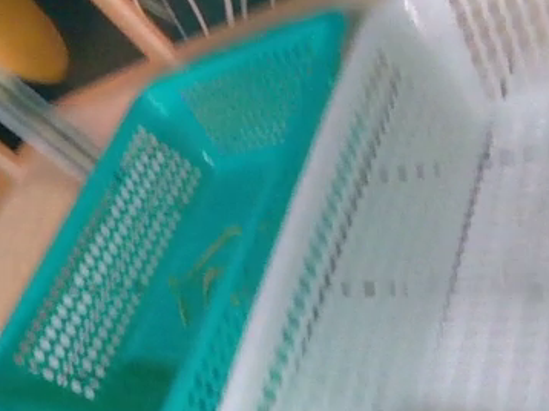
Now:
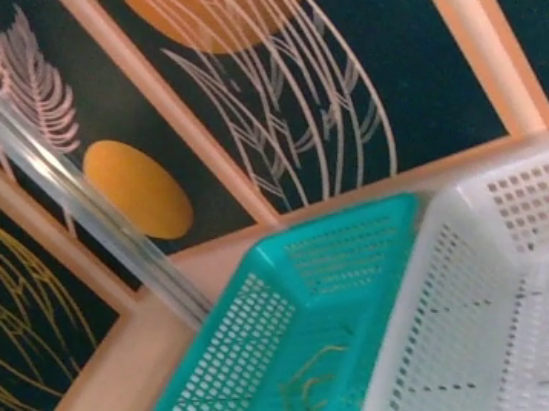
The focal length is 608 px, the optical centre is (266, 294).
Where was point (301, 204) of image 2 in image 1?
[200, 31]
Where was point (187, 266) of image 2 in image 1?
[82, 117]
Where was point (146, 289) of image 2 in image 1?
[29, 148]
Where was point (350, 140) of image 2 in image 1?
out of view
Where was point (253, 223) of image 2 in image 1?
[144, 59]
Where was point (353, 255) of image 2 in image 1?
[268, 103]
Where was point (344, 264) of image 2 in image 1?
[258, 115]
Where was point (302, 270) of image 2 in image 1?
[208, 124]
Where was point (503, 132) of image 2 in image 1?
out of view
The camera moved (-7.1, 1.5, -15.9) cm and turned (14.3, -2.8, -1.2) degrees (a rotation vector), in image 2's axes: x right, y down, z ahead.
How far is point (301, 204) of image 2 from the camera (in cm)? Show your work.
In image 1: (200, 31)
Lens distortion: small
With the camera's turn undone = (200, 31) rotated by (-14.3, 2.8, 1.2) degrees = (237, 196)
Parallax in x = 237 - 301 = -64 px
Pixels from centre = 237 - 266 = -29 px
Depth = (focal length * move right - pixels from centre * move ahead) / parallax = (608 * (-7.1) - (-29) * (-15.9)) / (-64) = (-4316.8 - 461.1) / (-64) = -4777.9 / (-64) = 74.7 cm
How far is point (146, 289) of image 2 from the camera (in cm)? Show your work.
In image 1: (29, 148)
Lens distortion: small
With the camera's turn undone = (29, 148) rotated by (-14.3, 2.8, 1.2) degrees = (70, 299)
Parallax in x = 70 - 146 = -76 px
Pixels from centre = 70 - 266 = -196 px
Depth = (focal length * move right - pixels from centre * move ahead) / parallax = (608 * (-7.1) - (-196) * (-15.9)) / (-76) = (-4316.8 - 3116.4) / (-76) = -7433.2 / (-76) = 97.8 cm
